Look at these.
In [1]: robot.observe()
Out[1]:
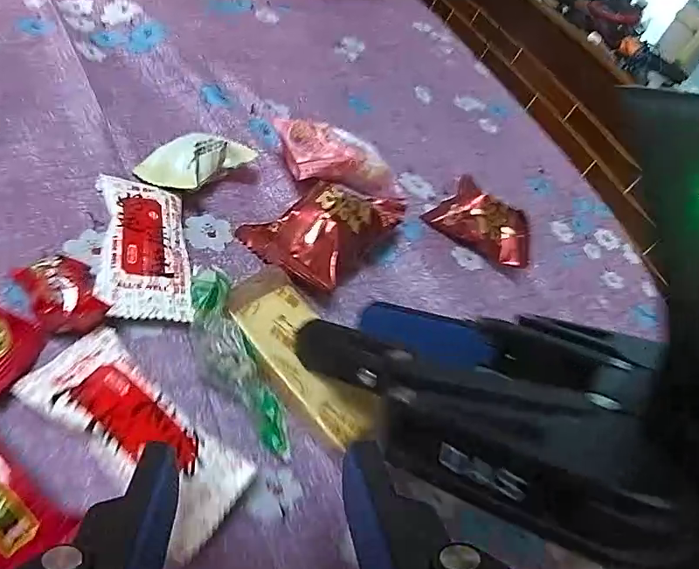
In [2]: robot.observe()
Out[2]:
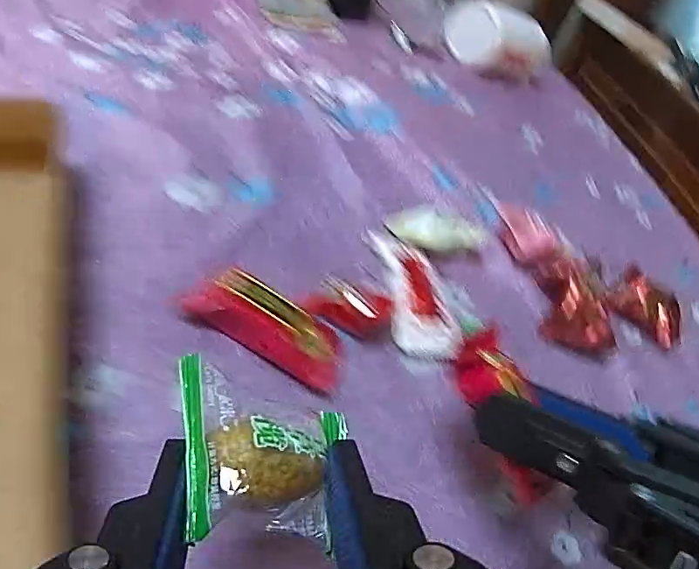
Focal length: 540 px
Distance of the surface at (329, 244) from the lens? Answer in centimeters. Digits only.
28.0
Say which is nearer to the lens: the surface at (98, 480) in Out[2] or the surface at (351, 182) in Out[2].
surface at (98, 480) in Out[2]
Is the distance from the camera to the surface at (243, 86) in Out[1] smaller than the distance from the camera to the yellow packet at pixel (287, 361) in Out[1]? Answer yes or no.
no
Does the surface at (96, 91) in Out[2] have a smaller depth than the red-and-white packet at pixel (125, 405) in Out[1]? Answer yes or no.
no
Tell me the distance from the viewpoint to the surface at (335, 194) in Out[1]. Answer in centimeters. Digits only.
24.1
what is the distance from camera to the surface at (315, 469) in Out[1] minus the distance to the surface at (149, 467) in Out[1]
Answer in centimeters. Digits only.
8.4
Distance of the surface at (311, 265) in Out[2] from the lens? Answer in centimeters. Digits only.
26.5
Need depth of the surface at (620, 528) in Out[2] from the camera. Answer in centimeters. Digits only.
11.3
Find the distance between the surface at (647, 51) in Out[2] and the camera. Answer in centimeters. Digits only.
119.6
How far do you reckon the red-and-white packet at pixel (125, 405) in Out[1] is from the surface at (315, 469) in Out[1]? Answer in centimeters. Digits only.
7.2
